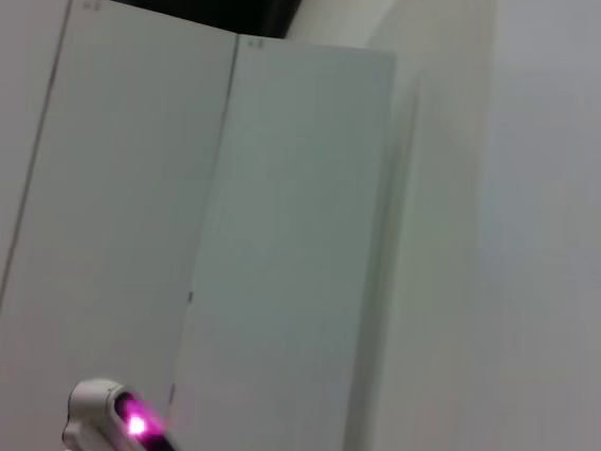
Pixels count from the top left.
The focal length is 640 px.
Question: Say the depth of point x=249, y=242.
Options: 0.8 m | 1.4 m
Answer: 1.4 m

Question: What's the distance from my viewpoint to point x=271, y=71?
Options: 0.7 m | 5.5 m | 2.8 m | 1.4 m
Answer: 1.4 m

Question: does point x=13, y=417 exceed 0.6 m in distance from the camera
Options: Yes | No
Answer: Yes

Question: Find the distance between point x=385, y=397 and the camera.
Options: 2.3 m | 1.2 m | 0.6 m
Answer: 1.2 m

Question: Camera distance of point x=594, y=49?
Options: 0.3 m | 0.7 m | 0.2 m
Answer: 0.7 m

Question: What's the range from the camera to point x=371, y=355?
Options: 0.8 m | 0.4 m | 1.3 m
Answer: 1.3 m

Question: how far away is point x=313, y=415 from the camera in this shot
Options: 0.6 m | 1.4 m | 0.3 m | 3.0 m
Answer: 1.4 m

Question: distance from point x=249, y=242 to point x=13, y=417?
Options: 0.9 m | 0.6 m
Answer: 0.6 m

